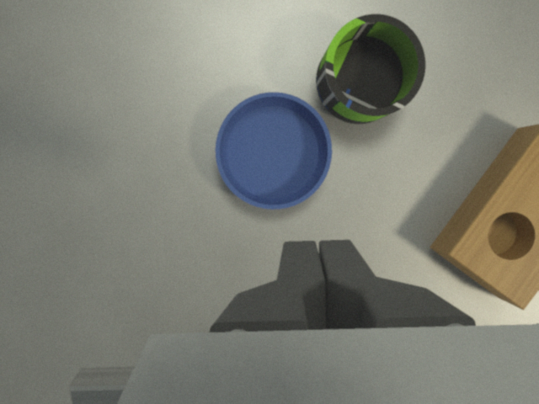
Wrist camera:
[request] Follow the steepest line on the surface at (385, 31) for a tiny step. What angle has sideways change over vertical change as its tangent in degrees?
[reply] 0°
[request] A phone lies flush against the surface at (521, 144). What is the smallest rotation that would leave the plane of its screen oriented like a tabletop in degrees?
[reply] 90°
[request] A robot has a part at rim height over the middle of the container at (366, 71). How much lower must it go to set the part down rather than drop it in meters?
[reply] 0.025m
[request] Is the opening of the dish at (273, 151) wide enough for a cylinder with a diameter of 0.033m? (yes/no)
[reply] yes
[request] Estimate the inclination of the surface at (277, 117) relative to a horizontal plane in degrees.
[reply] 0°
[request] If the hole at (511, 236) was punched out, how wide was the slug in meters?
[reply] 0.024m
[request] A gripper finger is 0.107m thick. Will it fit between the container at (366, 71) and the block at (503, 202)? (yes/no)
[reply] no
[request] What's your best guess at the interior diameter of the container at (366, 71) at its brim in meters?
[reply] 0.039m
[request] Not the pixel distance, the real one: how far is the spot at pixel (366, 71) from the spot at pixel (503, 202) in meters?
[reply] 0.093m
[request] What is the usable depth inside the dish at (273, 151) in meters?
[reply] 0.013m
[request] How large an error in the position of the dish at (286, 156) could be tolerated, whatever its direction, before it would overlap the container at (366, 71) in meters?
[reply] 0.008m
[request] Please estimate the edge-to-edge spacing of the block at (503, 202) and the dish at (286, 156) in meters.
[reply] 0.070m
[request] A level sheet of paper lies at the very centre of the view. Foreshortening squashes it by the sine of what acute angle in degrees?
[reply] 86°
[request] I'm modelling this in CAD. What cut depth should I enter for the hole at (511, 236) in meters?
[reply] 0.016m
